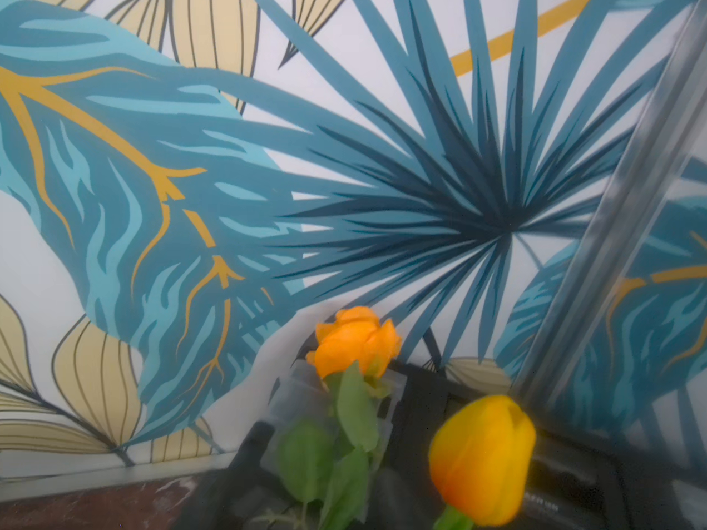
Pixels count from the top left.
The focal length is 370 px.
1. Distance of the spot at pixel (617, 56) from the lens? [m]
~0.362m
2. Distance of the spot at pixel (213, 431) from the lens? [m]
~0.447m
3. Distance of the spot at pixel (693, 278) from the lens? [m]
~0.396m
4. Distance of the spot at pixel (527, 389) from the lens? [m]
~0.549m
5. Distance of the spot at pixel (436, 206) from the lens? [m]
~0.389m
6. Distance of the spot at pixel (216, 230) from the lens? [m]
~0.330m
